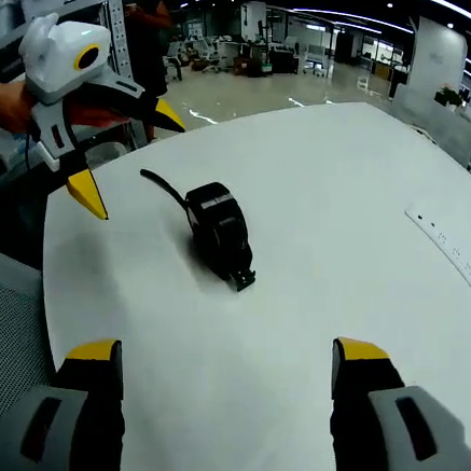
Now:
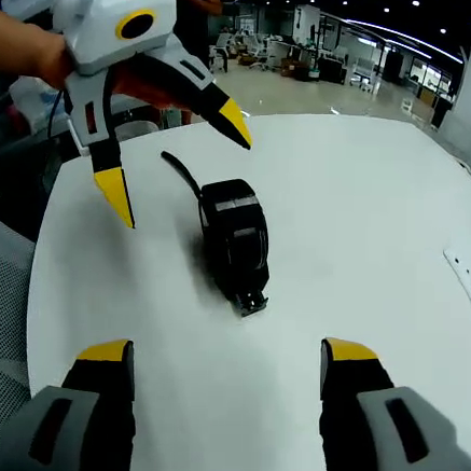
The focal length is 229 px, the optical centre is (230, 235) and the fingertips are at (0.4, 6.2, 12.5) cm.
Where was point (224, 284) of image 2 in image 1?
[217, 267]
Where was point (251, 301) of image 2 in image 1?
[242, 277]
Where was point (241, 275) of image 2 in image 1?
[231, 256]
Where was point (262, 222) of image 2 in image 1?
[239, 212]
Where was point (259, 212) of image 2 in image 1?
[235, 205]
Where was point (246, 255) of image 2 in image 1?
[231, 237]
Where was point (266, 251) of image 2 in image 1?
[246, 235]
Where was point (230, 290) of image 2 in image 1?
[223, 272]
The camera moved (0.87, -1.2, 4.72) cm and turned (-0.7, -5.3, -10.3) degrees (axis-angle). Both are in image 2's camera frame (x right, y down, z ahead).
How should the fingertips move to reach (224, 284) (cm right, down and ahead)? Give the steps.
Match in image 1: (217, 267)
Lens distortion: small
With the camera's turn undone = (217, 267) rotated by (0.7, 5.3, 10.3) degrees = (233, 263)
Disparity in y = 263 − 284 = -21 px
Pixels from centre = 263 − 235 = 28 px
Depth = (focal length × move down − pixels from centre × move ahead) / disparity = (229 × (-1.2) − 28 × 4.72) / (-21) = (-274.8 − 132.16) / (-21) = -406.96 / (-21) = 19.4 cm
Right of the camera = (x − centre x) × depth / focal length = (224 − 230) × 19.4 / 229 = -0.5 cm
Down from the camera = (y − centre y) × depth / focal length = (284 − 235) × 19.4 / 229 = 4.2 cm
Offset = (right, down, depth) − fingertips = (-0.5, 4.2, 19.4) − (0.4, 6.2, 12.5) = (-0.9, -2.0, 6.9) cm
Between the fingers? no
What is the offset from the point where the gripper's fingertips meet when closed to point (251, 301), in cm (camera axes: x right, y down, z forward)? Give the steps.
Match in image 1: (242, 277)
Lens distortion: too large to triangulate
Depth by eye ≈ 19.2 cm
Right of the camera ≈ 1.8 cm
Down from the camera ≈ 5.8 cm
Offset = (right, down, depth) − fingertips = (1.8, 5.8, 19.2) − (0.4, 6.2, 12.5) = (1.4, -0.4, 6.7) cm
Between the fingers? no
